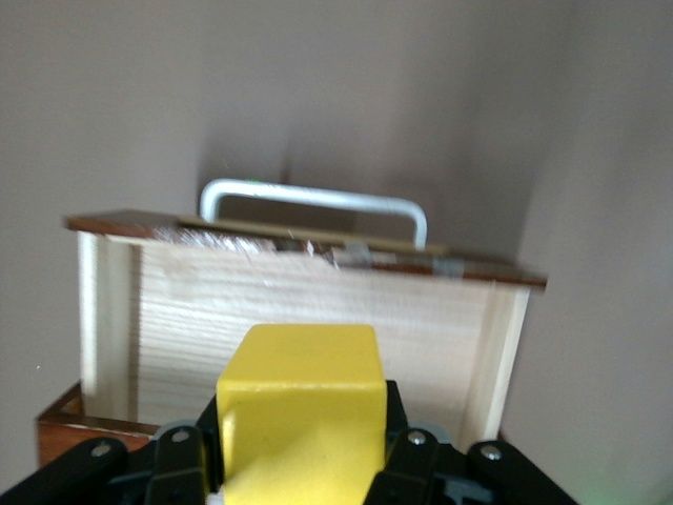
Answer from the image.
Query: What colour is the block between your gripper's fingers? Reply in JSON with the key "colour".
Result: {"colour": "yellow"}
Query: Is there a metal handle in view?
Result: Yes, there is.
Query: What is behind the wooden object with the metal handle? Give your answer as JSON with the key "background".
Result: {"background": "plain grey wall"}
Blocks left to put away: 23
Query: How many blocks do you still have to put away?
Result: 23 blocks
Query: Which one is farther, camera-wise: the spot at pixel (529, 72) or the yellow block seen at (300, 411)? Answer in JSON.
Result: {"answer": "spot at pixel (529, 72)"}
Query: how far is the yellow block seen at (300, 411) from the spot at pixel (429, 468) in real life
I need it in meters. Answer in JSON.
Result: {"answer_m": 0.037}
